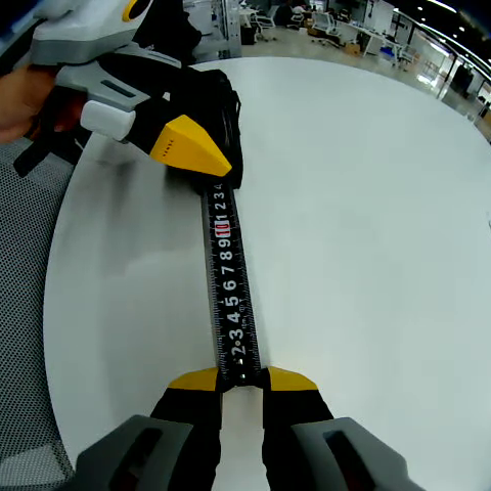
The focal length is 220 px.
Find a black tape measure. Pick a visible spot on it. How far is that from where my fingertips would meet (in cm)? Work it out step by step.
Where the fingertips would meet: pixel (251, 359), depth: about 12.5 cm
Black tape measure: pixel (233, 322), depth: about 11.4 cm
Ahead = object depth - fingertip depth = 11.4 - 12.5 = -1.1 cm
Right of the fingertips: about -1.0 cm
Down from the fingertips: about -2.8 cm
Distance = sqrt(ahead^2 + right^2 + down^2) = sqrt((-1.1)^2 + (-1.0)^2 + (-2.8)^2) = 3.2 cm
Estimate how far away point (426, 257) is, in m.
0.143
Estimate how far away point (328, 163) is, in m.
0.175
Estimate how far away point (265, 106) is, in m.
0.205
